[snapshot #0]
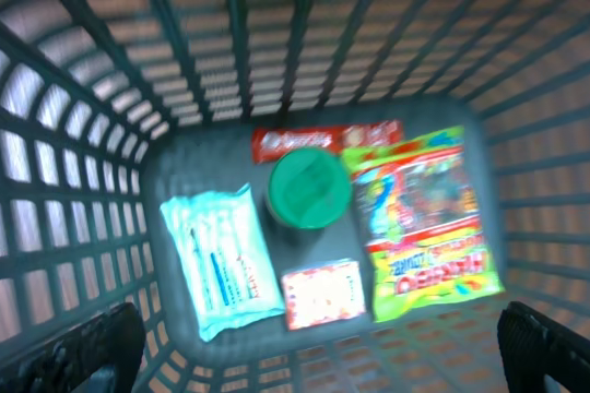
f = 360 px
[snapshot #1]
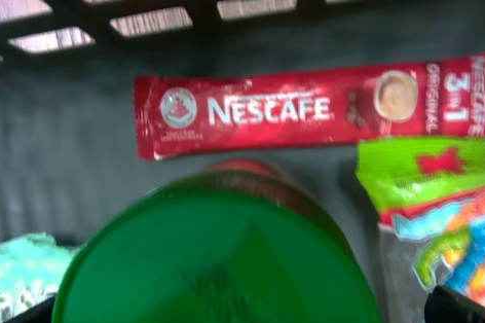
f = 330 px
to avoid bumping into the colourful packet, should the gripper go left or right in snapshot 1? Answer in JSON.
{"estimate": "left"}
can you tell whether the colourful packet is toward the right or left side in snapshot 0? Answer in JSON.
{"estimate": "right"}
